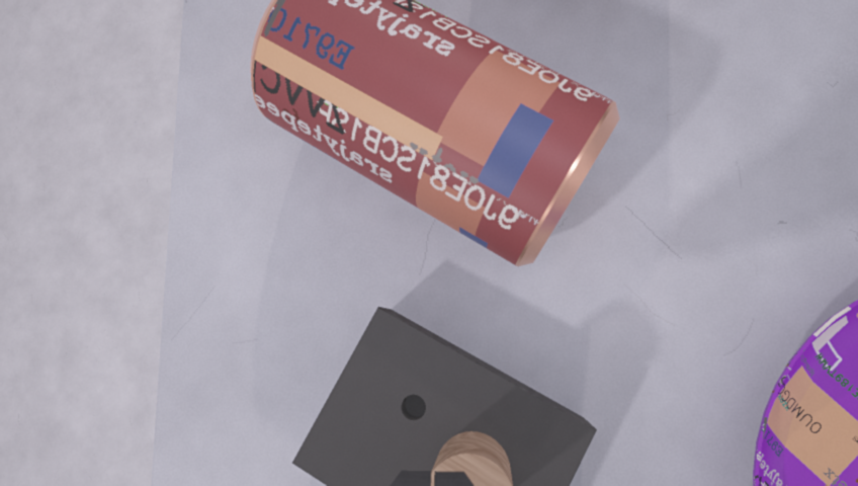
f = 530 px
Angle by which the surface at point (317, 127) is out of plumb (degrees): 29
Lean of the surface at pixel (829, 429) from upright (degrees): 90
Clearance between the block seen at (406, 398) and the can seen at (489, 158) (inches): 1.5
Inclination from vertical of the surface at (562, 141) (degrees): 85
